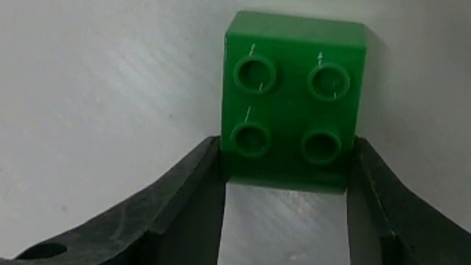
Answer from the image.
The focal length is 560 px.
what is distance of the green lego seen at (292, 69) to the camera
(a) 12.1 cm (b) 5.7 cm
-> a
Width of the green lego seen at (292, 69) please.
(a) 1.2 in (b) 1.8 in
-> a
